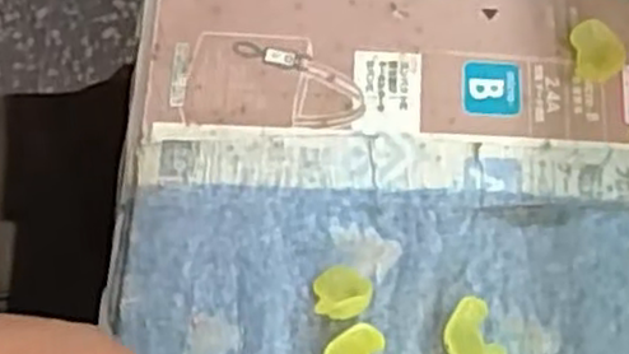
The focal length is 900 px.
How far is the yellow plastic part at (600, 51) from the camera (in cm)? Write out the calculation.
Endpoints: (596, 19), (596, 83)
Real span ≈ 2.3 cm
Apparent span = 83 − 19 = 64 px
Depth = focal length × real span ÷ apparent span = 900 × 2.3 ÷ 64 = 32.3 cm
